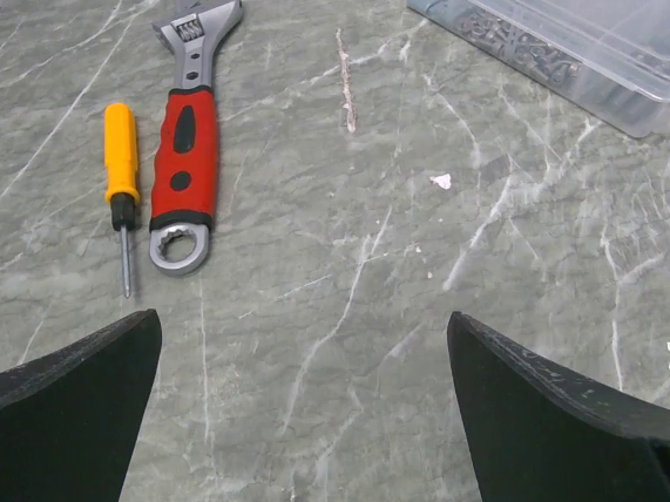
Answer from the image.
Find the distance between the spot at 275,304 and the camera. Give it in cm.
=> 25.5 centimetres
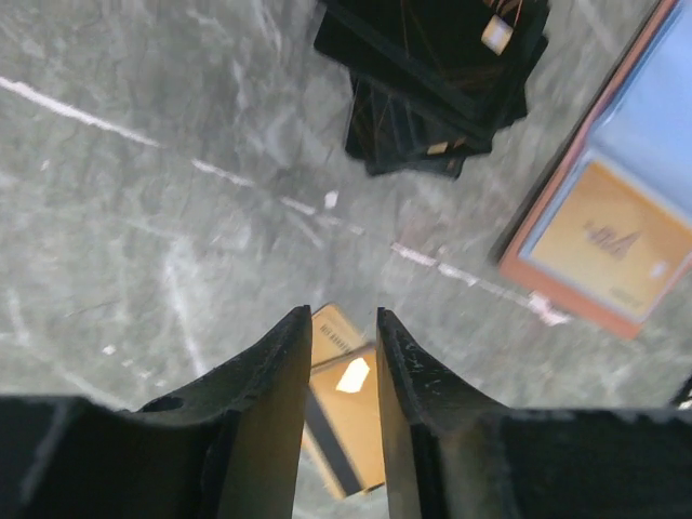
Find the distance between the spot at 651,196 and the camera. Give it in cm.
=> 22.6 centimetres
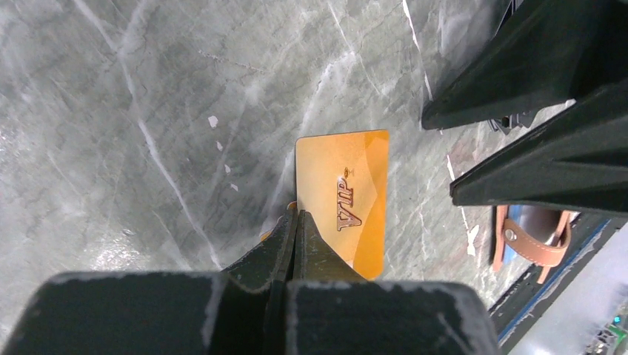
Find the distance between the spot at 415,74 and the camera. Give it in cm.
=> 16.2 centimetres
